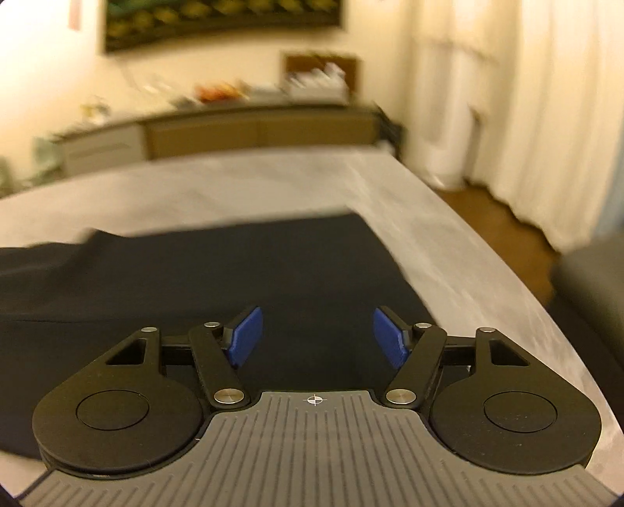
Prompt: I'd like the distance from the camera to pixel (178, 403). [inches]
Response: Approximately 2.1 inches

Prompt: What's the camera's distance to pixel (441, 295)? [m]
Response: Approximately 0.243 meters

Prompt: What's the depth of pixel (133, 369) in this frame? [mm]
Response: Approximately 61 millimeters

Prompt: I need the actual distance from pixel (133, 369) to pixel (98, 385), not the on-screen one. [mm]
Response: Approximately 12 millimeters

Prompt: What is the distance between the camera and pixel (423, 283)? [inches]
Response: Approximately 10.1 inches

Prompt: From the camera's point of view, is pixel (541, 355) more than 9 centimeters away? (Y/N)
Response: Y

